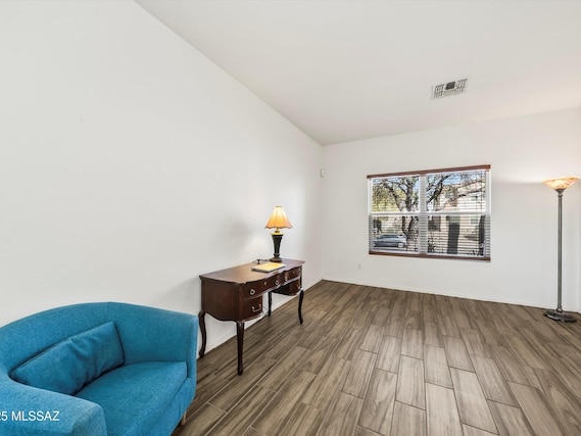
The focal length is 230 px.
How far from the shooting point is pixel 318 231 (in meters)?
4.47

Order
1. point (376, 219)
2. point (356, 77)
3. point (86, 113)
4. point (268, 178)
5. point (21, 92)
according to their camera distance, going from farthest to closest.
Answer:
point (376, 219), point (268, 178), point (356, 77), point (86, 113), point (21, 92)

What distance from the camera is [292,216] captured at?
3.62 metres

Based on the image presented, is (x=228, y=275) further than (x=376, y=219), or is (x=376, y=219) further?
(x=376, y=219)

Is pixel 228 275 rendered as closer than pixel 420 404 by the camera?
No

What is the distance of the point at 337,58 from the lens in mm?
2137

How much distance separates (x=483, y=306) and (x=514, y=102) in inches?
108

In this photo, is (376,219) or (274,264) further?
(376,219)

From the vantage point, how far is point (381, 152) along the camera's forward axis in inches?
164

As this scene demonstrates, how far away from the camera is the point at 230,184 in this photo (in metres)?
2.47

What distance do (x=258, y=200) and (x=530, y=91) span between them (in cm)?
340

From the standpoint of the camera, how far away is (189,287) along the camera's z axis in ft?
6.66

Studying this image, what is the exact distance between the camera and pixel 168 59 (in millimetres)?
1889

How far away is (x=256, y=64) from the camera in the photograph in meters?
2.27

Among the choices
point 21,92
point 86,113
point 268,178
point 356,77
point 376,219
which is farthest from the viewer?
point 376,219

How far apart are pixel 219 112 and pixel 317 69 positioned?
1.07 meters

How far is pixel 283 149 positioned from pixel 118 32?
6.90 feet

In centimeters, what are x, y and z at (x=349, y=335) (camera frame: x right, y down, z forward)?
(64, 127, 248)

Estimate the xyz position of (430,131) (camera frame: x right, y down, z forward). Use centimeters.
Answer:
(233, -144, 377)

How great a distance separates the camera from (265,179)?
3.01m

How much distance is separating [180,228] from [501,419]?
8.56 ft

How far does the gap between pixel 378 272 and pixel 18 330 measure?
4.20 metres

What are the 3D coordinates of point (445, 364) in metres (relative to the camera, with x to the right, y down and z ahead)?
(1.35, 1.27, 1.97)
